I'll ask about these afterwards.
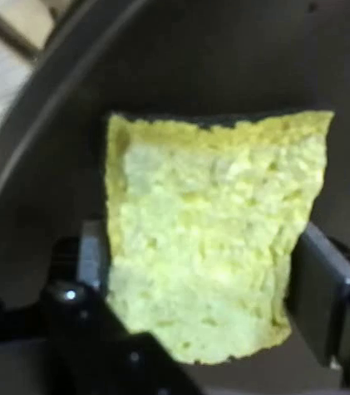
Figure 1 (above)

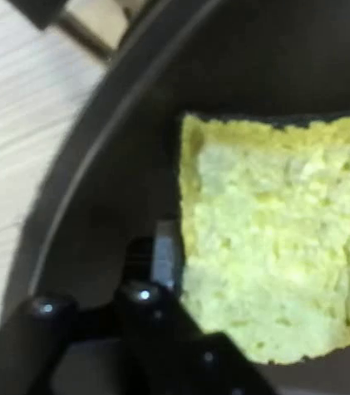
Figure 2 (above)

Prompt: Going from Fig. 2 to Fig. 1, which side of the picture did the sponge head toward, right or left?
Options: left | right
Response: left

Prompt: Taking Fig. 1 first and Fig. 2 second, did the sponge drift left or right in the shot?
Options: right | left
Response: right

